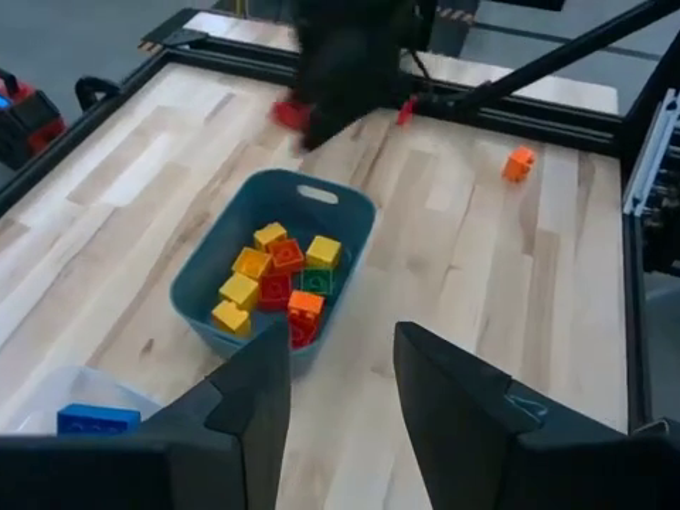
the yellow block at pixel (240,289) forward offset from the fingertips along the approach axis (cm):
33
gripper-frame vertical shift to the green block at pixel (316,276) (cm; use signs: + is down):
13
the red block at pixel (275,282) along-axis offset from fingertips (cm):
35
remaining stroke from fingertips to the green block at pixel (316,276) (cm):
35
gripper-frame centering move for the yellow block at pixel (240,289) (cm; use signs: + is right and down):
-7, 13
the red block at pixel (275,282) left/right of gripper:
left
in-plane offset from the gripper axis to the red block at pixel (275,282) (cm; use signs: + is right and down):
-4, 13
